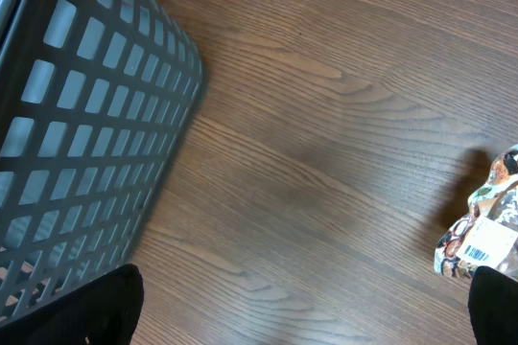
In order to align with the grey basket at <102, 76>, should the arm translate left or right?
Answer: Left, no doubt.
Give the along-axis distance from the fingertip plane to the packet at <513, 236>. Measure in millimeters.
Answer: I'd say 177 millimeters.
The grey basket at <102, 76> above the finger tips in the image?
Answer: Yes.
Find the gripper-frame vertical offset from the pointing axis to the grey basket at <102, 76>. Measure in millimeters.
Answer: Move 36 millimeters up.
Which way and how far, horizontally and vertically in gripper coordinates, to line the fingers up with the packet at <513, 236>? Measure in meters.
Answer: Move the gripper 0.209 meters to the right and 0.118 meters down.
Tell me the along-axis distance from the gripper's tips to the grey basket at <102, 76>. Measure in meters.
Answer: I'd say 0.174 meters.
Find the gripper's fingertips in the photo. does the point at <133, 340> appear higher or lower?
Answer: The point at <133, 340> is lower in the photo.
